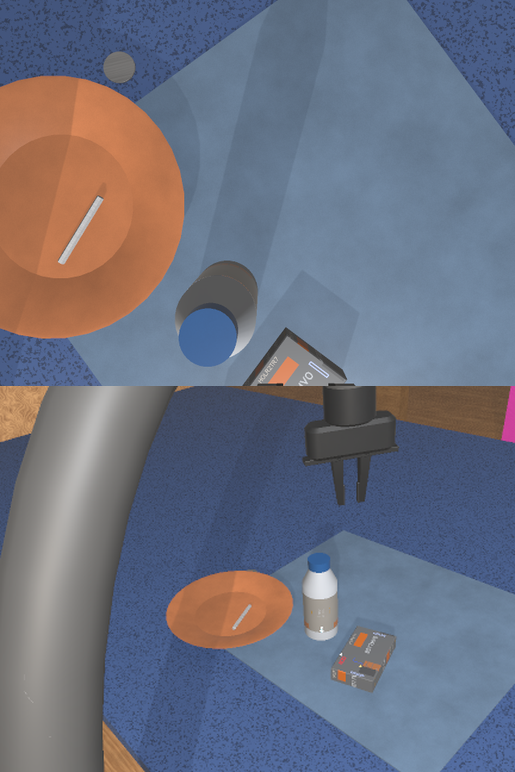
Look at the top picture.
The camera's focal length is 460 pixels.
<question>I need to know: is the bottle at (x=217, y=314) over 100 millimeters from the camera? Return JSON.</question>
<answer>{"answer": true}</answer>
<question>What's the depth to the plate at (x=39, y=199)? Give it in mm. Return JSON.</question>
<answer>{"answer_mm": 359}</answer>
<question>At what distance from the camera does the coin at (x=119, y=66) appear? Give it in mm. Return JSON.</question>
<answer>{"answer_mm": 364}</answer>
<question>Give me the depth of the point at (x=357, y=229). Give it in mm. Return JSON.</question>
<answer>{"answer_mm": 359}</answer>
